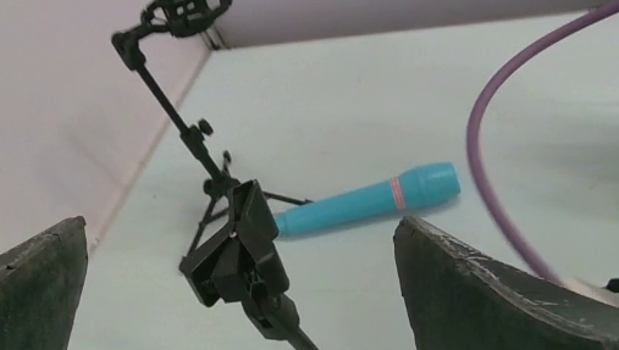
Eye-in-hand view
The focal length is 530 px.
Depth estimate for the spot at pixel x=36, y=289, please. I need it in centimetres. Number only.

10.6

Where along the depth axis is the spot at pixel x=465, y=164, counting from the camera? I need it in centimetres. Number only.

63.7

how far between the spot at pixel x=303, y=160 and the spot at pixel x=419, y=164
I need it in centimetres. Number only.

15.8

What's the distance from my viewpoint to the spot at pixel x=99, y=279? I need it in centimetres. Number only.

72.0

